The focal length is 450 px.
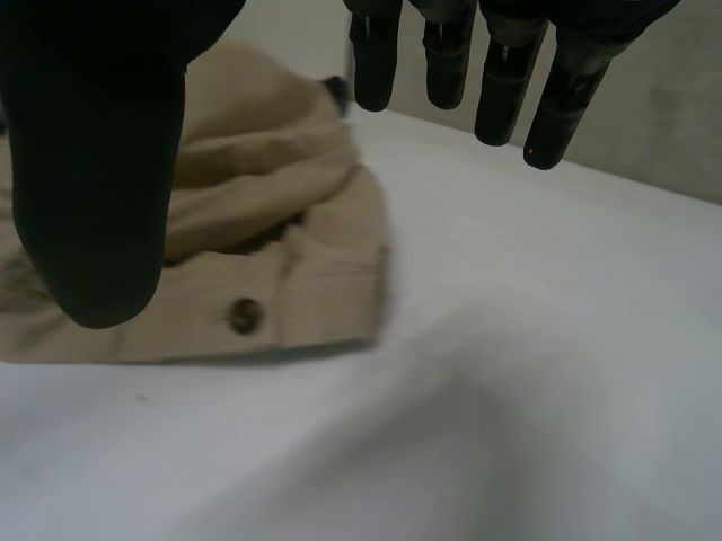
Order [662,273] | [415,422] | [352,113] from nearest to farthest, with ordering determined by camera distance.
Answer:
[415,422] < [662,273] < [352,113]

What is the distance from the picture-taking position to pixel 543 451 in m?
0.20

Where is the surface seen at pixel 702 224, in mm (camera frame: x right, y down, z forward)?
(392, -48, 499)

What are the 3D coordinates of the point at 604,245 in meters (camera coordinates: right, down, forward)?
(0.231, -0.020, 0.412)

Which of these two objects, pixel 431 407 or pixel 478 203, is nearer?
pixel 431 407

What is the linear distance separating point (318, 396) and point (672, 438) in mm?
176

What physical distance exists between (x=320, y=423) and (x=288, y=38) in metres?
0.81

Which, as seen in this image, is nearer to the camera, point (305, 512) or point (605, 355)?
point (305, 512)

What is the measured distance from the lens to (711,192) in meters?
0.57

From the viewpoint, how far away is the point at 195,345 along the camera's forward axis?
0.806ft

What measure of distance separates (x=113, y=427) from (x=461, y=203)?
0.37 metres

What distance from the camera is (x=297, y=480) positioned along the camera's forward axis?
182 mm

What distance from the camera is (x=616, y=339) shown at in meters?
0.28

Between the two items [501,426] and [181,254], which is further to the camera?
[181,254]

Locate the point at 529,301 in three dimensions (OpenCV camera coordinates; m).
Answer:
(0.121, 0.024, 0.312)

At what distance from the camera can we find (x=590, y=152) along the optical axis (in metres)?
0.66

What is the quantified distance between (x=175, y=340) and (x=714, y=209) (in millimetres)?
648

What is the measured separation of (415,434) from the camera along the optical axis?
0.21m

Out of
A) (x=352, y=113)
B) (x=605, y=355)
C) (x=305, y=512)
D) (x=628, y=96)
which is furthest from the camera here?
(x=352, y=113)

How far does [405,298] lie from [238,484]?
0.527ft

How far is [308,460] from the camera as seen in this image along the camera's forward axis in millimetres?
190

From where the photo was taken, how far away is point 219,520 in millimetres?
167

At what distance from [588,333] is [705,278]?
174mm
